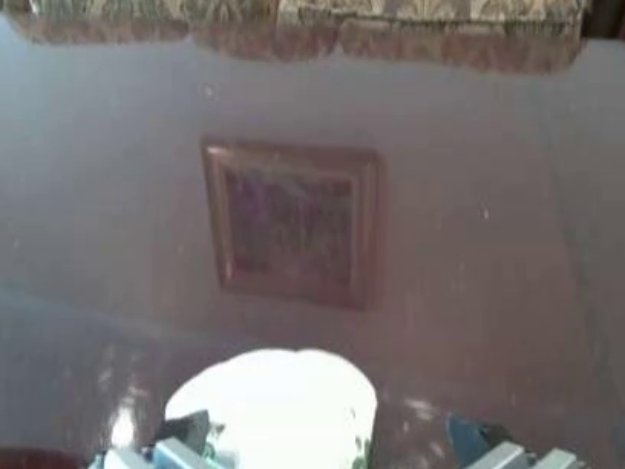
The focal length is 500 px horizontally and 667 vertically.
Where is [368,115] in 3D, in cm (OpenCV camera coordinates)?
(5.0, -8.1, 45.7)

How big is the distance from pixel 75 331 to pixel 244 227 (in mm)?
122

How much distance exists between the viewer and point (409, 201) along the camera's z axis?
0.37 meters

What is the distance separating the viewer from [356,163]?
40.6cm

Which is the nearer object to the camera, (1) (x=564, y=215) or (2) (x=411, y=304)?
(2) (x=411, y=304)

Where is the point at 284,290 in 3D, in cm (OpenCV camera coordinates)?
(-1.8, 2.6, 31.1)

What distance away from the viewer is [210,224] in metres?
0.36

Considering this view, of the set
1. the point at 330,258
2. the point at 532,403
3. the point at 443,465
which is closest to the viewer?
the point at 443,465

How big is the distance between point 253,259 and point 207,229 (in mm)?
45

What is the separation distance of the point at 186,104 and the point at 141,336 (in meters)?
0.24

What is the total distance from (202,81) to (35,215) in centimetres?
20.6

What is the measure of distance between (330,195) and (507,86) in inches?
8.87

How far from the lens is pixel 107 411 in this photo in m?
0.25

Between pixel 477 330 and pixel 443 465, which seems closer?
pixel 443 465

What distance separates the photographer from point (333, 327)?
290mm

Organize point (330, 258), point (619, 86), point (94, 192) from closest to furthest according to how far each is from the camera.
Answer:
point (330, 258) → point (94, 192) → point (619, 86)

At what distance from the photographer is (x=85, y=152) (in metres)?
0.43

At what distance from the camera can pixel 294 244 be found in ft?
1.12

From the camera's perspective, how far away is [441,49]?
0.56 m

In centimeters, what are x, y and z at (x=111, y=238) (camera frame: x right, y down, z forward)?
(-14.4, 0.2, 34.9)

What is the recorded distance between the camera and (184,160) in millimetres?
415

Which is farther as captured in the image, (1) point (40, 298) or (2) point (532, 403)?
(1) point (40, 298)

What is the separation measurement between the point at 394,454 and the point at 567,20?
2.647 feet
